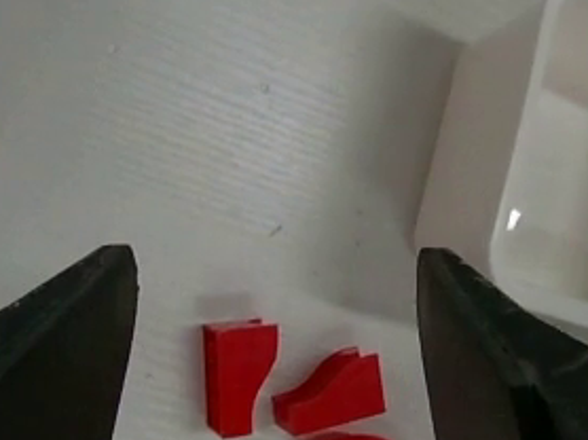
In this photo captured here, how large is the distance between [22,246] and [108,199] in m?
0.03

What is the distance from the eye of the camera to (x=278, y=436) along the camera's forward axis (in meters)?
0.26

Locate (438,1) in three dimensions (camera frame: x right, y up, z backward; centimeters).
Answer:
(5.1, 7.7, -28.4)

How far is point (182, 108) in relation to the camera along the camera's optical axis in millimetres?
251

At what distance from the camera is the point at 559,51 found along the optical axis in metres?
0.27

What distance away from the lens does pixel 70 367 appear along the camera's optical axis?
112mm

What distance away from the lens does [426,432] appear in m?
0.28

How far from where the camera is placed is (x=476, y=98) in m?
0.26

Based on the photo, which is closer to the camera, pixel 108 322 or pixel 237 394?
pixel 108 322

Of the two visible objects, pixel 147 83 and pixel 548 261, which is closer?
pixel 147 83

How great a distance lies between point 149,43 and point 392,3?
3.35 inches

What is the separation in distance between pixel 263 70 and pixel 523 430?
19.5cm

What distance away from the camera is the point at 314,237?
267mm

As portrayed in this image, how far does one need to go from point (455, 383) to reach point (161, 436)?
15.1cm

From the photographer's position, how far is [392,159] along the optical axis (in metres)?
0.28

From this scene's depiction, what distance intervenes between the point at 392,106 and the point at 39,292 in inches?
7.02

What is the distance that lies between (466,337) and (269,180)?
15.7 cm

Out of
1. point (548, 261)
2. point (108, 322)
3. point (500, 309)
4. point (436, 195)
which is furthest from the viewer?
point (548, 261)

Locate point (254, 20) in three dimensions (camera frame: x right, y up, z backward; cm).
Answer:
(-1.2, 6.3, -25.9)

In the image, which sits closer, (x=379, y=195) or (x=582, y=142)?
(x=379, y=195)

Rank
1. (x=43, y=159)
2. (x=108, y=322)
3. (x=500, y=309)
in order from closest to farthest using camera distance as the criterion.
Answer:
(x=500, y=309) → (x=108, y=322) → (x=43, y=159)

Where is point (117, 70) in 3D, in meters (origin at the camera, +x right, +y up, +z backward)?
(-0.052, 0.044, -0.244)

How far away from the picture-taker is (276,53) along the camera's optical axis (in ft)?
0.86
